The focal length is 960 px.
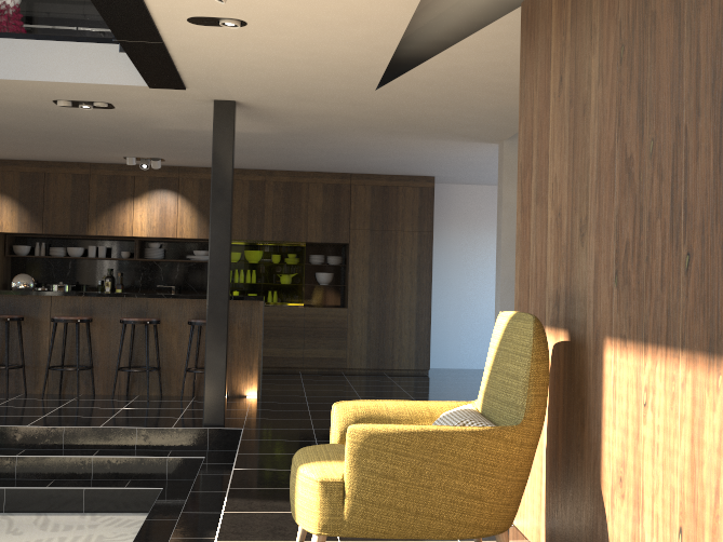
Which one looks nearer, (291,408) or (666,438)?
(666,438)

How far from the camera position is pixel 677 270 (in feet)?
9.59

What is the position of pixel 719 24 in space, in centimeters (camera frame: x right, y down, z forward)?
(101, -70, 267)

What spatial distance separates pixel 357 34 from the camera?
18.7 ft

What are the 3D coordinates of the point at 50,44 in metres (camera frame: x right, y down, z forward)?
(-2.40, -1.75, 7.43)

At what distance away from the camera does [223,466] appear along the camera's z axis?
7124mm

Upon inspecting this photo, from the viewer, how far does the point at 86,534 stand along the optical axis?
21.5 ft

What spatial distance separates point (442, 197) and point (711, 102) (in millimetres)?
11254

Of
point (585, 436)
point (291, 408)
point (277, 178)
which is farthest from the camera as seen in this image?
point (277, 178)

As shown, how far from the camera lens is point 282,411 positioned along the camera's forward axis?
8.86 meters

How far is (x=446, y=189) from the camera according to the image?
14.0 meters

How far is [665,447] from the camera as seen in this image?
9.79 feet

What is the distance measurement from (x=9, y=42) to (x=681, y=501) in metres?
6.33

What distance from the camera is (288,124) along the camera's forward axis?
9.12 meters

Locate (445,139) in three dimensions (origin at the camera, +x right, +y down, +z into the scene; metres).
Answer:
(0.86, -1.34, 9.75)

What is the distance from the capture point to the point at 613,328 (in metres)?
3.47

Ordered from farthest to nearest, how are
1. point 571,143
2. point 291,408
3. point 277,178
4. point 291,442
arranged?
point 277,178 > point 291,408 > point 291,442 > point 571,143

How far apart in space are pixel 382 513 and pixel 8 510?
4.51 metres

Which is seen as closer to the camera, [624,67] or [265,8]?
[624,67]

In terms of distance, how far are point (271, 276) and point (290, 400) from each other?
374 cm

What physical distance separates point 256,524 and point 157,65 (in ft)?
11.2

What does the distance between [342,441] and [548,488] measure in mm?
942

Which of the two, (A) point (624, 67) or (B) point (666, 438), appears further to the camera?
(A) point (624, 67)
